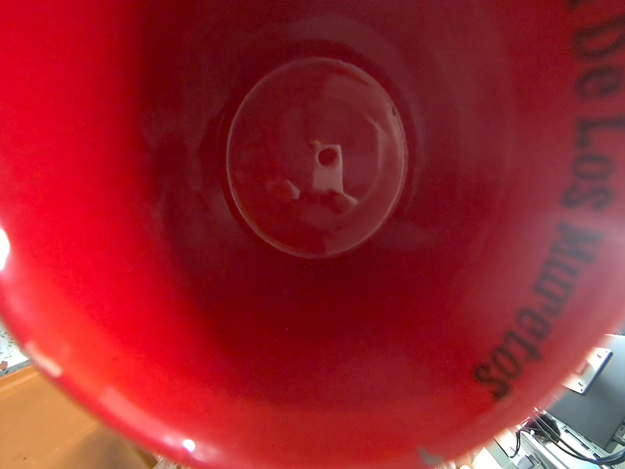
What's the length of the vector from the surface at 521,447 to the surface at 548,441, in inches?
2.7 inches

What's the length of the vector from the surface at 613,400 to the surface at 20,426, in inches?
38.6 inches

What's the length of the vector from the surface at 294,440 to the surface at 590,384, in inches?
35.2 inches

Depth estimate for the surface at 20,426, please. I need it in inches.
9.4 inches

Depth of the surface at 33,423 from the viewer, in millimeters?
246 millimeters

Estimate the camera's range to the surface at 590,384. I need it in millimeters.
612 millimeters

